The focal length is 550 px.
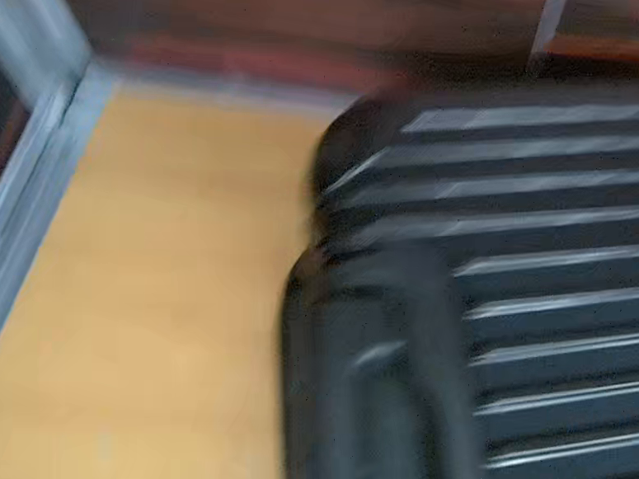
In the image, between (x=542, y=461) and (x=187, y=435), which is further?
(x=187, y=435)

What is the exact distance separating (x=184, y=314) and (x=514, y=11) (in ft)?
1.152

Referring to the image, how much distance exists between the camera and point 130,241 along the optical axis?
50.3 centimetres

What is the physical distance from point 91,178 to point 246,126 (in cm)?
13.6

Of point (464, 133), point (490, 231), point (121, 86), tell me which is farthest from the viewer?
point (121, 86)

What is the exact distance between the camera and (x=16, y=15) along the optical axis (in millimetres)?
520

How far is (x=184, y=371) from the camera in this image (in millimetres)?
450

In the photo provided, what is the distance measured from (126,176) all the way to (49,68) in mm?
127

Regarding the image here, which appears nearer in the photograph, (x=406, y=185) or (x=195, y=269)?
(x=406, y=185)

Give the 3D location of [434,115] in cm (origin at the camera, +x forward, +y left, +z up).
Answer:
(29.0, -6.3, 6.3)

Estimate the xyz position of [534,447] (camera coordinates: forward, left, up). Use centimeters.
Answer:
(21.9, -9.0, -8.1)

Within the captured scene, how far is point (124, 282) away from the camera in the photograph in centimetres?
48.7

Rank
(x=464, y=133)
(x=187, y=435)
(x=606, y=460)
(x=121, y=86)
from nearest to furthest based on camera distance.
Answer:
(x=606, y=460) < (x=464, y=133) < (x=187, y=435) < (x=121, y=86)

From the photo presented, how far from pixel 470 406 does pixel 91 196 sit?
0.403 metres

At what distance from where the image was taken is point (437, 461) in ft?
0.717

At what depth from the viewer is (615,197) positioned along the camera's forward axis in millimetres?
258

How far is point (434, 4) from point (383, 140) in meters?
0.211

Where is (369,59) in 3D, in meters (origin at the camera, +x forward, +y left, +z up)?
(0.509, -0.050, 0.156)

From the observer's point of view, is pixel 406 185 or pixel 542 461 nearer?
pixel 542 461

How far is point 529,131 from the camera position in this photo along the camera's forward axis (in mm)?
279

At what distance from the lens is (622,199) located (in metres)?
0.257

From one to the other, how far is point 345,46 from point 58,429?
0.355 metres

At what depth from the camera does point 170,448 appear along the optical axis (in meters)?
0.427
